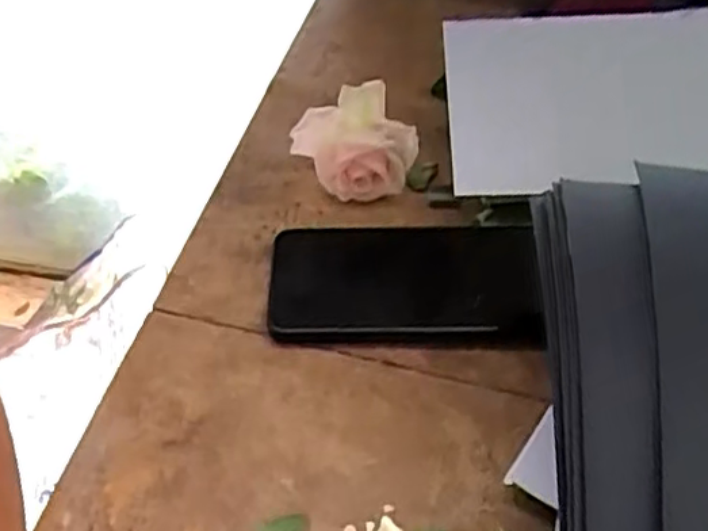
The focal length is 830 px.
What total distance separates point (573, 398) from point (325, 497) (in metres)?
0.13

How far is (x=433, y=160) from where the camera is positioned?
516 mm

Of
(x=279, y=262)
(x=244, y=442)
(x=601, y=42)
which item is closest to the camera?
(x=244, y=442)

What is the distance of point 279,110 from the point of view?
1.806ft

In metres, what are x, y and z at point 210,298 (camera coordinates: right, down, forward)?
(-0.079, 0.018, 0.456)

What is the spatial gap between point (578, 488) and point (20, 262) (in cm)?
149.8

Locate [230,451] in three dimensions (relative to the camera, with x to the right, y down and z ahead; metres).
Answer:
(-0.059, 0.089, 0.397)

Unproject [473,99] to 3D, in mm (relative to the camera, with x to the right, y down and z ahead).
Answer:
(76, -107, 535)

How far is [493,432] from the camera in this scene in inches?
15.70

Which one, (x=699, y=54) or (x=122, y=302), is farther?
(x=122, y=302)

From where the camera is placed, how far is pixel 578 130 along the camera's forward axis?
0.58m

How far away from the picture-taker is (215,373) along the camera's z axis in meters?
0.42

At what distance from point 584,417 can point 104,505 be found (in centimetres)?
21.9

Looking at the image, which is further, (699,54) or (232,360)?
(699,54)

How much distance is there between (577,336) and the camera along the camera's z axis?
1.077 feet

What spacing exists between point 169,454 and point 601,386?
8.01 inches

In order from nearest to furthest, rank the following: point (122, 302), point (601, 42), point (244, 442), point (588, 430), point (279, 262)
point (588, 430)
point (244, 442)
point (279, 262)
point (601, 42)
point (122, 302)

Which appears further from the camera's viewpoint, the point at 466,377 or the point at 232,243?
the point at 232,243

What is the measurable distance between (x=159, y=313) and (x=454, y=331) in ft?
0.53

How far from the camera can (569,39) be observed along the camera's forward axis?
509 mm

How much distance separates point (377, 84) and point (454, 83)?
0.186ft

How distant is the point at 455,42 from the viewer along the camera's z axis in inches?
19.03

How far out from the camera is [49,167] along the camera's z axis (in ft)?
4.65
